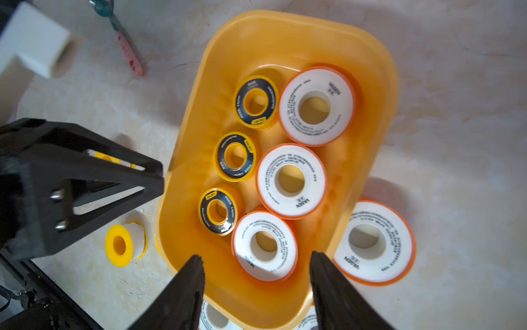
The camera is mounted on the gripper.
Which way should the end effector shift to line up with the storage box at (271, 43), left or right? Answer: Right.
Ignoring left-right and up-down, how far ahead of the fingers along the approach axis is the storage box at (271, 43)? Answer: 15.6 centimetres.
